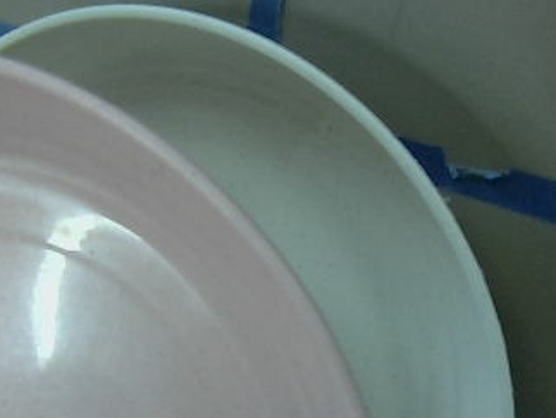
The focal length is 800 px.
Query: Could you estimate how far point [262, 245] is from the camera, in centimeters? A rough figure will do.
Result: 16 centimeters
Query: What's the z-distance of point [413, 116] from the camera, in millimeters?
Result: 198 millimeters
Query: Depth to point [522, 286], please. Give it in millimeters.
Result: 193 millimeters
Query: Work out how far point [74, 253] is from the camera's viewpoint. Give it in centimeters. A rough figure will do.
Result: 18 centimeters
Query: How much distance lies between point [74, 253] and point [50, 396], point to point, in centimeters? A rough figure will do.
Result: 4 centimeters
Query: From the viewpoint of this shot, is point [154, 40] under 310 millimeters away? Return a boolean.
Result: True
